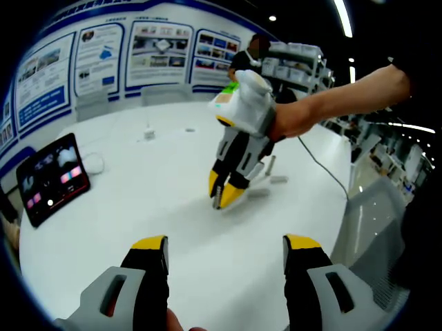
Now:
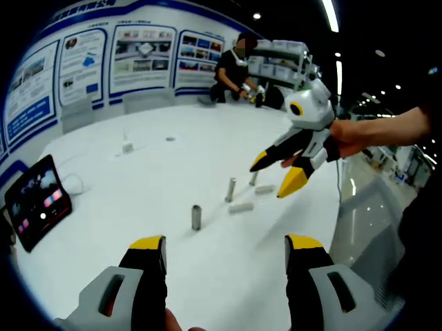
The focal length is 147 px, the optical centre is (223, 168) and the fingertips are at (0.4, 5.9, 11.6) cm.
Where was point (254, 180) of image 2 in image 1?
[270, 169]
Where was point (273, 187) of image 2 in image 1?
[286, 178]
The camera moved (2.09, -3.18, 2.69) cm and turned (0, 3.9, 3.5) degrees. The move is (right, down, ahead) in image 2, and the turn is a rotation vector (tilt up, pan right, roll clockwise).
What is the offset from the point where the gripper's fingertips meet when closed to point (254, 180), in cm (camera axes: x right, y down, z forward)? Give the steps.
In image 1: (270, 169)
Lens distortion: too large to triangulate
Depth by eye ~ 35.4 cm
Right of the camera ~ 7.6 cm
Down from the camera ~ 2.8 cm
Offset = (right, down, depth) - fingertips = (7.6, 2.8, 35.4) - (0.4, 5.9, 11.6) = (7.2, -3.1, 23.8) cm
Between the fingers? no
